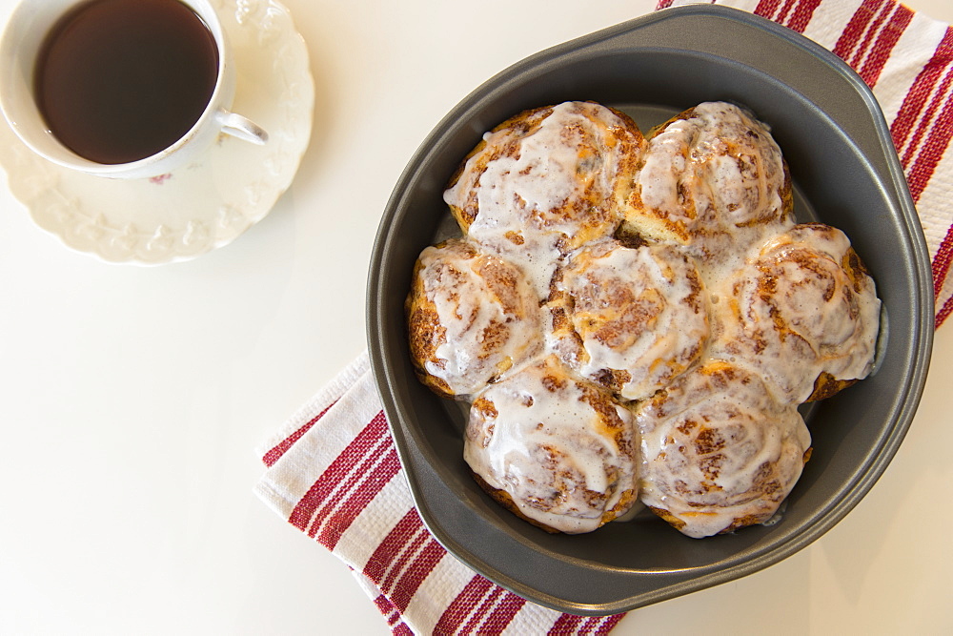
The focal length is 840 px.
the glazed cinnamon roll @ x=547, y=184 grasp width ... 0.086 m.
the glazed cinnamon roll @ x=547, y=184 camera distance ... 0.354 m.
